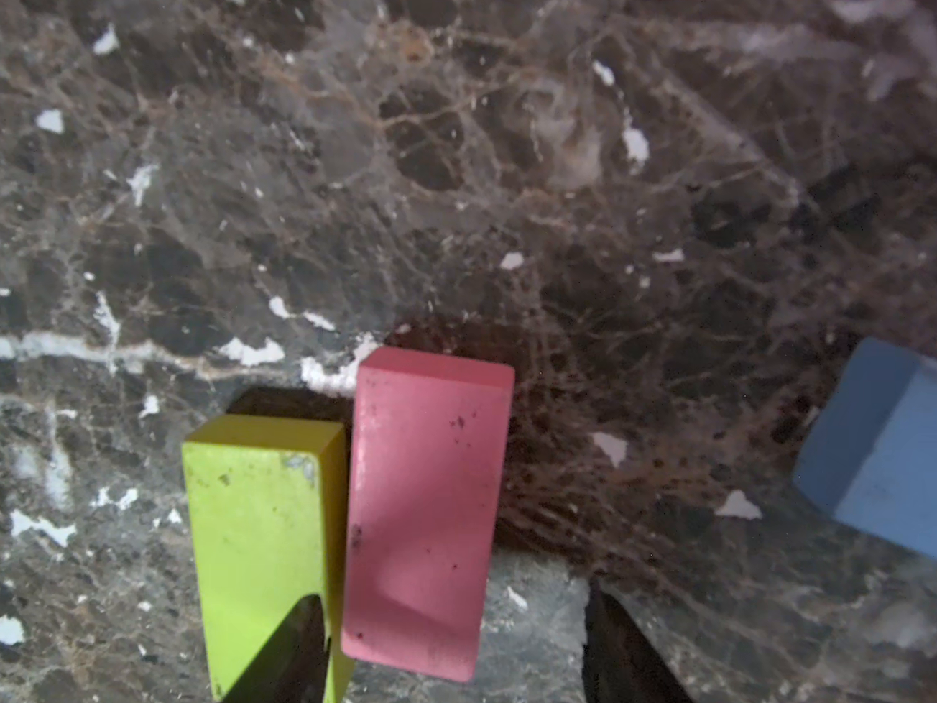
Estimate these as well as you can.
To make the pink block at (431,413) bump the lime green block at (264,467) by a sideways shove, should the shove go leftward or rightward, as the camera sees it?
=> leftward
Which vertical rule-of-thirds line is the lime green block at (264,467) nearer to: left or right?
=> left
